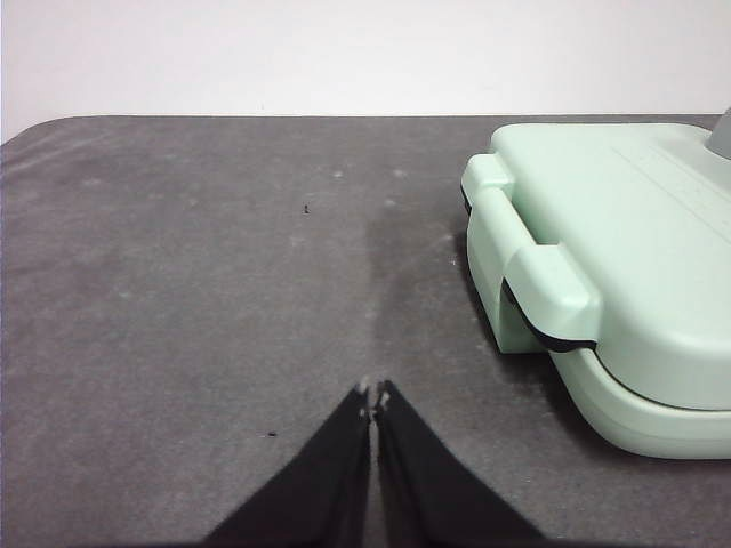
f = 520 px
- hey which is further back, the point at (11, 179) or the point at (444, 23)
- Seen from the camera, of the point at (11, 179) and the point at (444, 23) the further one is the point at (444, 23).
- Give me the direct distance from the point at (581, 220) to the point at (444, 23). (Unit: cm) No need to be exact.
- The distance separating the point at (581, 220) and the point at (444, 23) is roughly 49 cm.
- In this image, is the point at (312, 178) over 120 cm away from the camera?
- no
